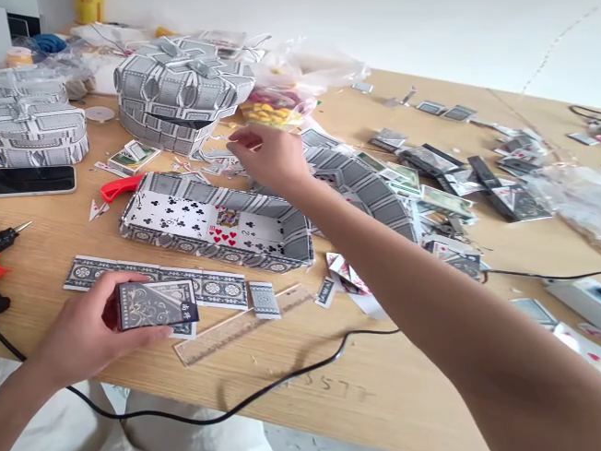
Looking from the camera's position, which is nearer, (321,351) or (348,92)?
(321,351)

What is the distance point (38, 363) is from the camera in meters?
0.211

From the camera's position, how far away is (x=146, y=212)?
0.415 metres

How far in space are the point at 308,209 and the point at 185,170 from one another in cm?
28.5

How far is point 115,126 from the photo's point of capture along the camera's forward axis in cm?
50.5

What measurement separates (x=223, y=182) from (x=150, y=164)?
0.472 ft

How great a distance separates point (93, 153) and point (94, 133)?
93mm

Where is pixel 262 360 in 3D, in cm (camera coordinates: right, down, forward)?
(-4.6, 20.6, 38.7)

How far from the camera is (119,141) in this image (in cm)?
48.6

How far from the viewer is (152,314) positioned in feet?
0.970

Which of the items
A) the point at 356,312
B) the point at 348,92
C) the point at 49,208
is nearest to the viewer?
the point at 49,208

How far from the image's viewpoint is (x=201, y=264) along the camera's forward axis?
16.27 inches

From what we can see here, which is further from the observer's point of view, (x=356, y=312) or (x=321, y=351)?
(x=356, y=312)

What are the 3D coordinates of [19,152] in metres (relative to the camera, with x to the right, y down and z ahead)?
(-0.393, -0.139, 0.298)

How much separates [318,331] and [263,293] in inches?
3.24

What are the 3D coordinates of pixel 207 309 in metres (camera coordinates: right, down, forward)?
(-0.109, 0.145, 0.384)

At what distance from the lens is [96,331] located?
0.241 m

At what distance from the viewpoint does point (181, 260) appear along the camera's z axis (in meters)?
0.401

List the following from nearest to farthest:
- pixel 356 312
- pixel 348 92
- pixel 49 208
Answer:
pixel 49 208
pixel 356 312
pixel 348 92

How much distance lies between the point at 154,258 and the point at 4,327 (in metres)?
0.208

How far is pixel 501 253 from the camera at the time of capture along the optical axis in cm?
73.0

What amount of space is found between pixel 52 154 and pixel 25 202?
0.373ft
